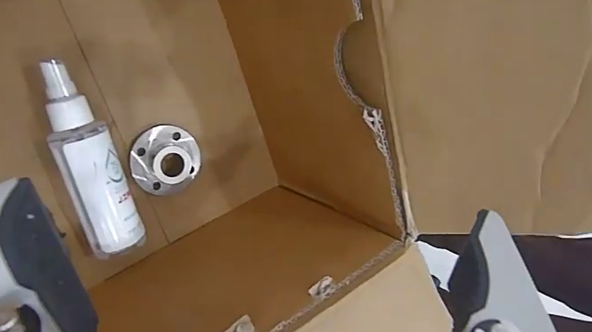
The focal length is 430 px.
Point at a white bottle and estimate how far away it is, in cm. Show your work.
Position in the image: (80, 141)
Edges: (47, 60), (125, 250)
Apparent size = sqrt((125 - 47)**2 + (250 - 60)**2) = 205 px
Real size ~ 11.9 cm
Depth = focal length * real size / apparent size = 430 * 11.9 / 205 = 25.0 cm
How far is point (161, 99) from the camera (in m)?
0.279
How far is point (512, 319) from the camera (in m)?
0.087
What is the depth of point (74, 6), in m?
0.244
